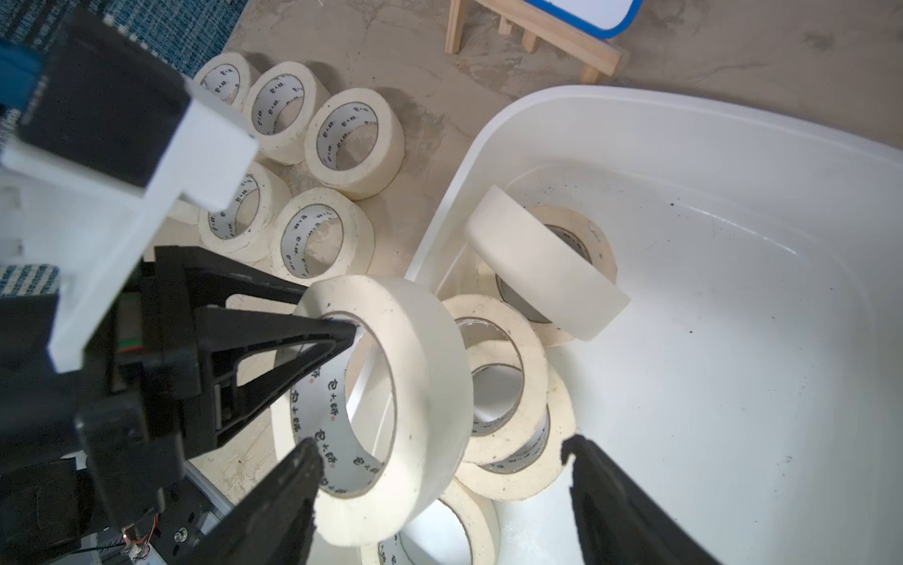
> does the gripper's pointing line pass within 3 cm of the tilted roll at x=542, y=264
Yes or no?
No.
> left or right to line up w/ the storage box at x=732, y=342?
Right.
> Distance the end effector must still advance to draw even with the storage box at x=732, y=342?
About 15.2 cm.
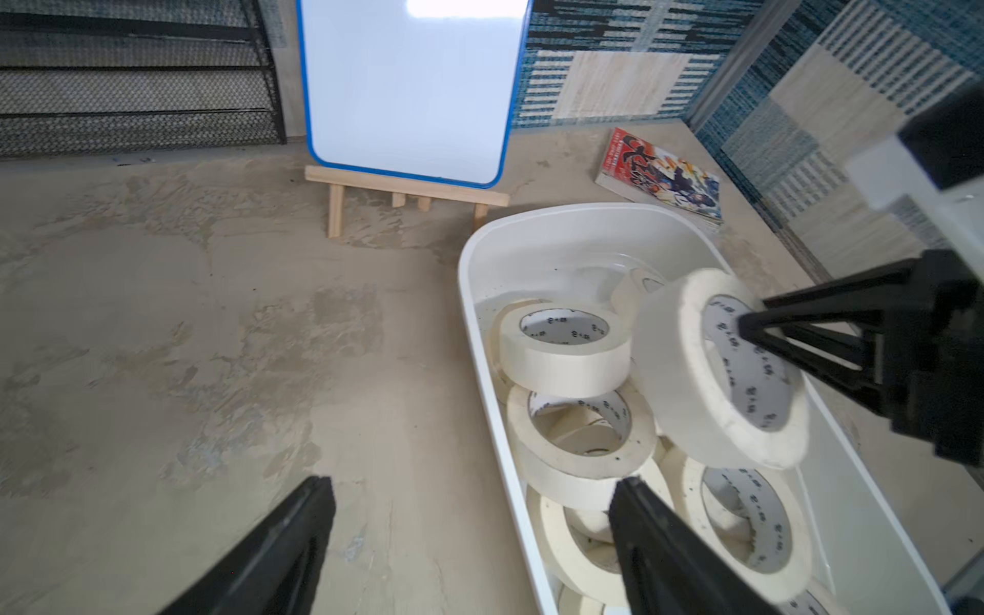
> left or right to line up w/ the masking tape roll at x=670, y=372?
Right.
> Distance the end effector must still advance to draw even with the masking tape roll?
About 10.1 cm.
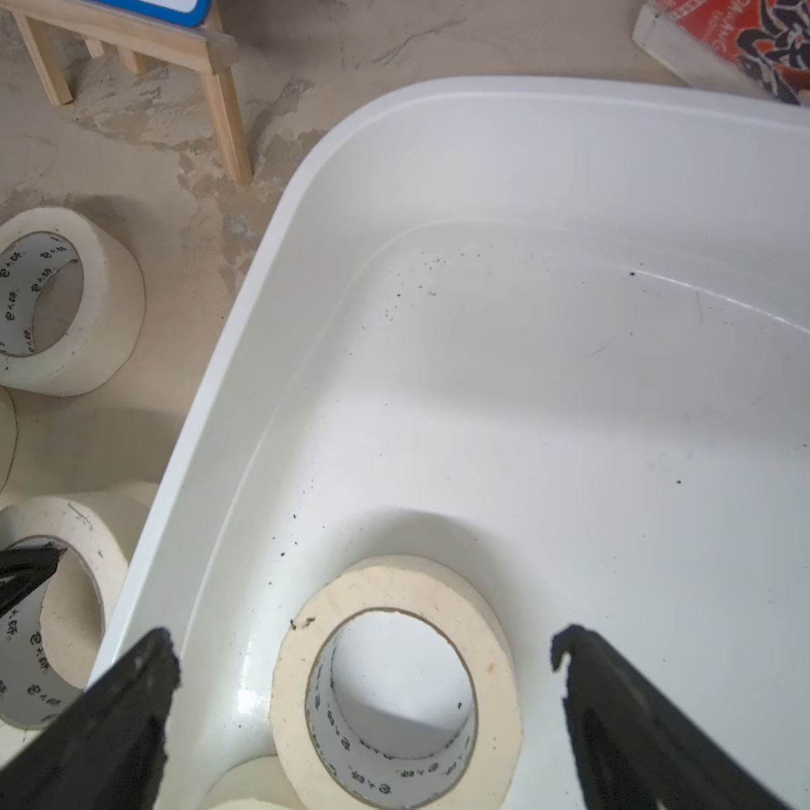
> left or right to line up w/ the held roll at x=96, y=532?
Left.
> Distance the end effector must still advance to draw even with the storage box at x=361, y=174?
About 20.2 cm.
